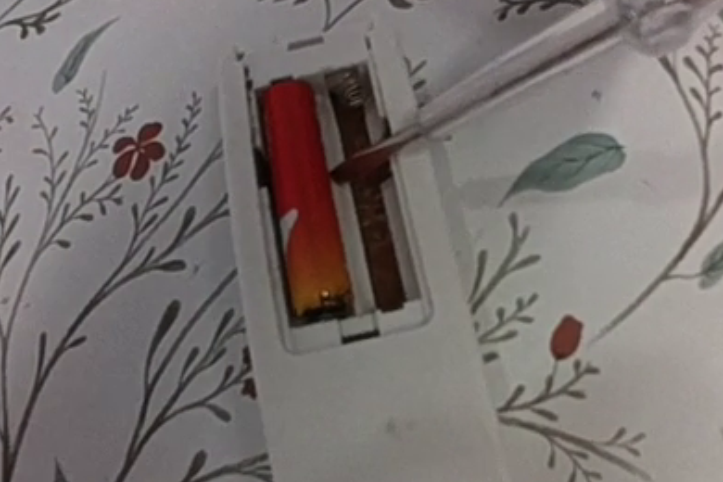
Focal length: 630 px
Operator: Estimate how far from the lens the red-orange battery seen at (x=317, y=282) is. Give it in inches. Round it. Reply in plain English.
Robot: The distance between the lens and the red-orange battery seen at (x=317, y=282) is 4 in.
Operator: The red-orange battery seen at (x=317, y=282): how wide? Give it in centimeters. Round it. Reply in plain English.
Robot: The estimated width of the red-orange battery seen at (x=317, y=282) is 1 cm.
